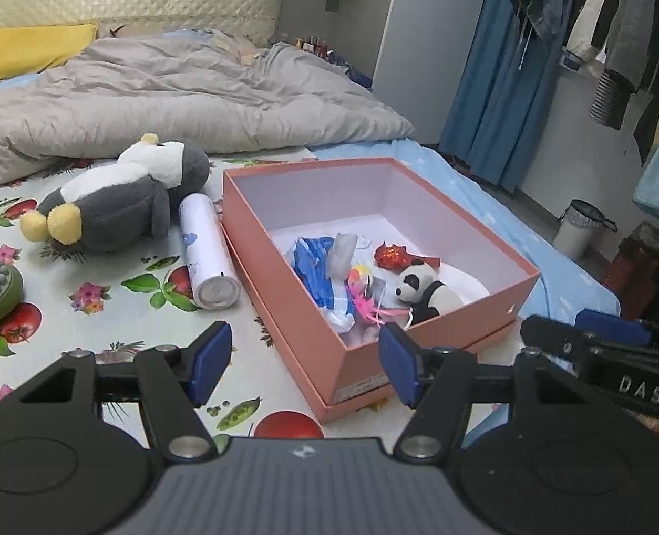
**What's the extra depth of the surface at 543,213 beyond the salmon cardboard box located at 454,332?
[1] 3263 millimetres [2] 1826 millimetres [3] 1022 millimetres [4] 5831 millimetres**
[2]

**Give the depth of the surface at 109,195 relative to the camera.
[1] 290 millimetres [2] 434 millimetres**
[2]

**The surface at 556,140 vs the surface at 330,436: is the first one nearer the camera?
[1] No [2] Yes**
[1]

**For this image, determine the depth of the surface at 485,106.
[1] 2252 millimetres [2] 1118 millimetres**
[1]

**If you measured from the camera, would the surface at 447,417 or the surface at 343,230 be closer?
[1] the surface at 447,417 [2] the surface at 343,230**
[1]

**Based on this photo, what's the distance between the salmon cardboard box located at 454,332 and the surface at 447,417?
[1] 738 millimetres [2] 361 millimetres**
[2]

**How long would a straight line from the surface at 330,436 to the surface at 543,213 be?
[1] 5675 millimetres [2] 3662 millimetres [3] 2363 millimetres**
[3]

